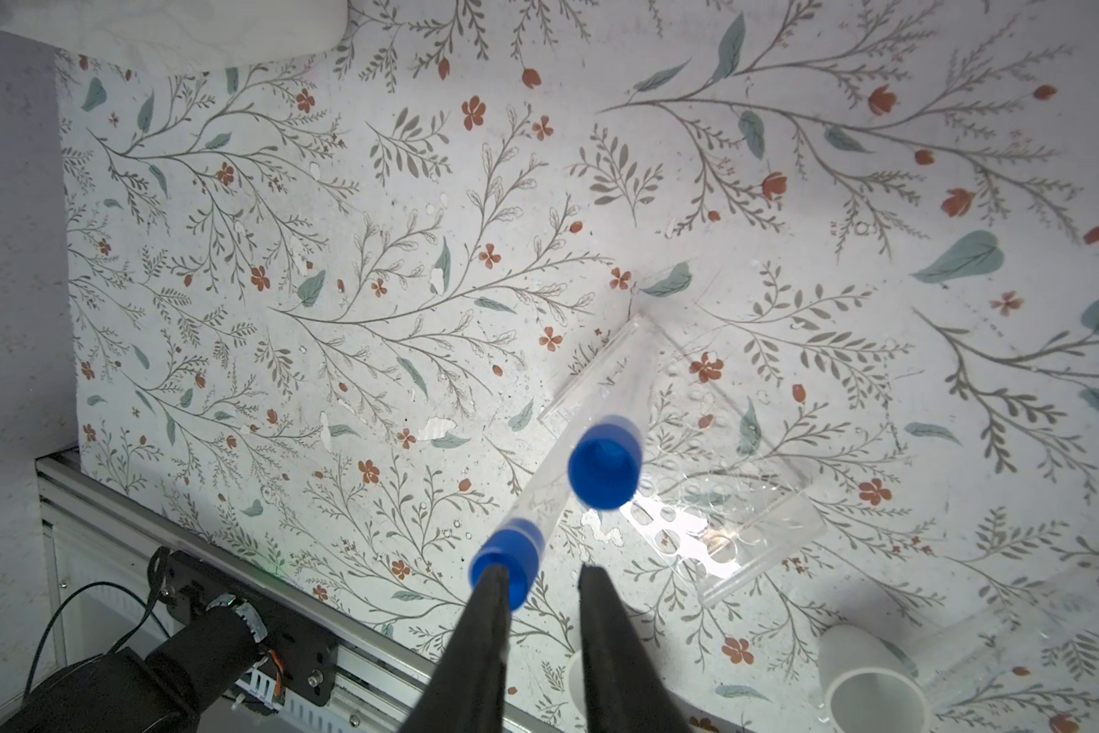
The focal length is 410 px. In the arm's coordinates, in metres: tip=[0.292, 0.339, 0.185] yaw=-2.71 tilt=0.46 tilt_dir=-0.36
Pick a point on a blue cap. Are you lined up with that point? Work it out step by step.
Blue cap: pixel (607, 454)
Spot straight below the gripper: (540, 589)
Gap right in the picture ≈ 0.014 m
Gap up in the picture ≈ 0.031 m
Picture right, in the arm's axes = (cos(yaw), sin(yaw)) = (cos(-2.71), sin(-2.71)) = (-0.908, -0.418)
Picture up, in the arm's axes = (-sin(yaw), cos(yaw)) = (0.418, -0.908)
Move = gap right · picture right + gap up · picture up = 0.014 · (-0.908, -0.418) + 0.031 · (0.418, -0.908) = (0.000, -0.034) m
Goal = tip + move = (0.292, 0.339) + (0.000, -0.034) = (0.292, 0.305) m
Distance to move = √(0.000² + (-0.034)²) = 0.034 m
Lined up (within 0.02 m)? 0.034 ≥ 0.02, so no
